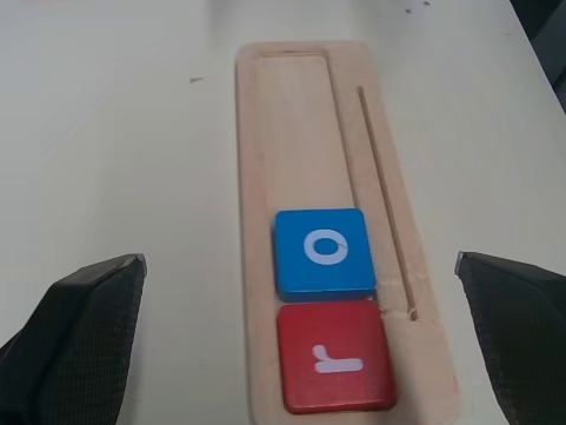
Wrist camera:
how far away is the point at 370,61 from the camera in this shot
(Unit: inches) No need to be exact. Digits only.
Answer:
9
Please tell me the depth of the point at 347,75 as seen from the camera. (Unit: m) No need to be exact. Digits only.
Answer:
0.21
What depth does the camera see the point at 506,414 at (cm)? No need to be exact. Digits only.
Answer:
9
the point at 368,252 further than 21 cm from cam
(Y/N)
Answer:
N
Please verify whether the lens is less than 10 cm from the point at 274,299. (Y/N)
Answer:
N
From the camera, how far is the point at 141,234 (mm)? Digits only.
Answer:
164
